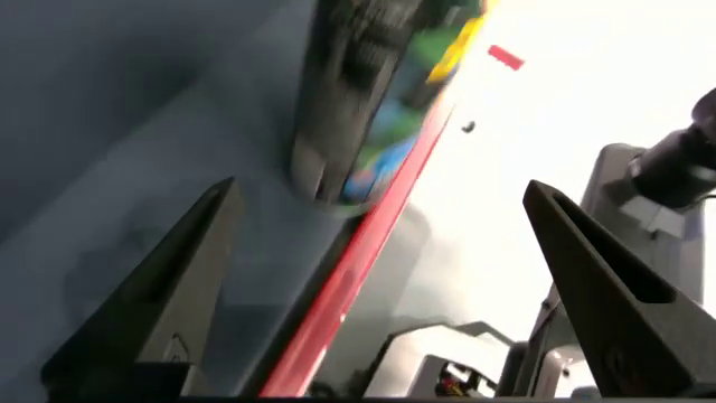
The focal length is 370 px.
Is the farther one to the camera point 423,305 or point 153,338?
point 423,305

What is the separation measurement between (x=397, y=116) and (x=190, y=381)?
116 millimetres

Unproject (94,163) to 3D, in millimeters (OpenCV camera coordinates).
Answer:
(-145, -26, 205)

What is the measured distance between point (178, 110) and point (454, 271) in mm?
1132

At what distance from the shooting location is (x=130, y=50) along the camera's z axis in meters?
0.243

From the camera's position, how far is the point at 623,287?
8.3 cm

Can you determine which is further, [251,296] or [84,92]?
[84,92]

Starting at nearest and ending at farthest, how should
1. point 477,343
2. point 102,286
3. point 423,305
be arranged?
point 102,286 → point 477,343 → point 423,305

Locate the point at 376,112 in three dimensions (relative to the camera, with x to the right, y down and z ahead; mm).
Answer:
(8, -38, 142)

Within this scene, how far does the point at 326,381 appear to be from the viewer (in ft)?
3.295

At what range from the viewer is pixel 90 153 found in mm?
207

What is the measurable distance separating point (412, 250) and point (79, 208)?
43.23 inches

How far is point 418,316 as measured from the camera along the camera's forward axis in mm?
1140

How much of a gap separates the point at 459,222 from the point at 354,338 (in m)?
0.569

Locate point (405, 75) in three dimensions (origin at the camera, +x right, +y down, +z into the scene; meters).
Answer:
(0.017, -0.046, 0.125)

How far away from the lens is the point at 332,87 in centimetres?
14.0

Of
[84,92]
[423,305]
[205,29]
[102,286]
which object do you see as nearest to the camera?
[102,286]

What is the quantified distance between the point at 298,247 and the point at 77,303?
0.351 feet

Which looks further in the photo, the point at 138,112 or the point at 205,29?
the point at 205,29

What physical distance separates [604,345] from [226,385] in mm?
154

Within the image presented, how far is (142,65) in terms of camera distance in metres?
0.240

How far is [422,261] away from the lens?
1221 millimetres

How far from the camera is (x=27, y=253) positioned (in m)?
0.178
